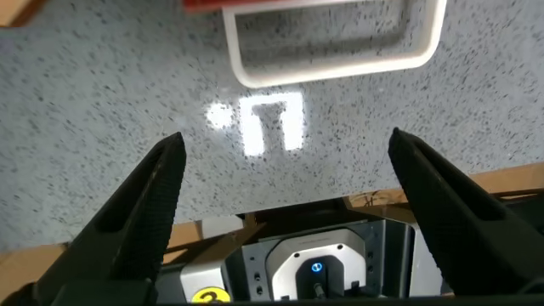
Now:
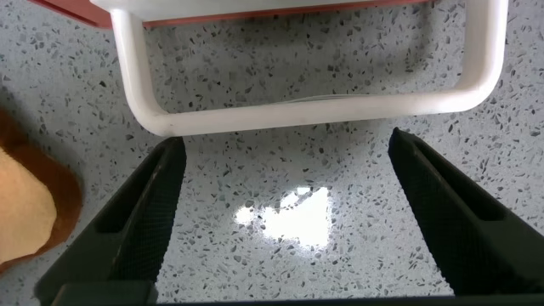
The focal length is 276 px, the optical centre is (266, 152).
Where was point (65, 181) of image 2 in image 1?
out of view
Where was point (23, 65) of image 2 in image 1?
out of view
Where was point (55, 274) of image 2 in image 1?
on the gripper
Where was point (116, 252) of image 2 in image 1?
on the gripper
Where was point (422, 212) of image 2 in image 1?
on the gripper
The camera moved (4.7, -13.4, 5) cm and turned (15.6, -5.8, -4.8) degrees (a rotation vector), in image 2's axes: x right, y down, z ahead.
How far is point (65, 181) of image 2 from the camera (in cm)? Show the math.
Same point in image 1: out of view, so can't triangulate
Depth by eye ≈ 14.5 cm
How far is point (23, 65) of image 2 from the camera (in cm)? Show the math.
Same point in image 1: out of view, so can't triangulate
Depth by eye ≈ 14.5 cm
